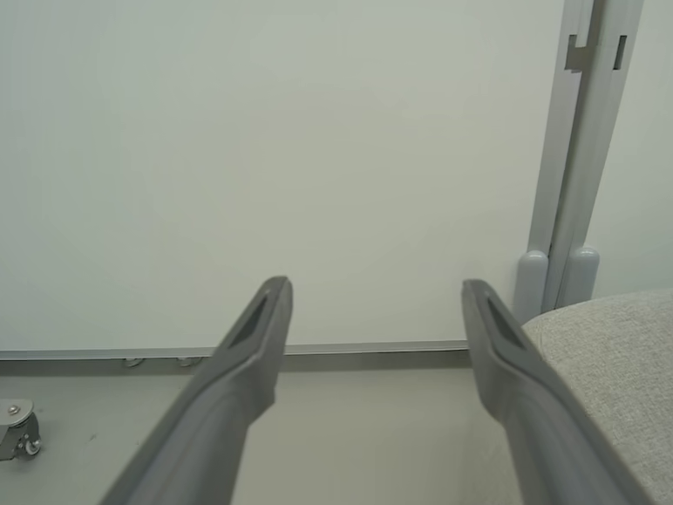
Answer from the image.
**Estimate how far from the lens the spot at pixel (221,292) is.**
657mm.

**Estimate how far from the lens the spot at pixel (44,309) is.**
701mm.

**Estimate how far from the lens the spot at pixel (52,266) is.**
660mm.

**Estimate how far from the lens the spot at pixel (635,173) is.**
520mm.

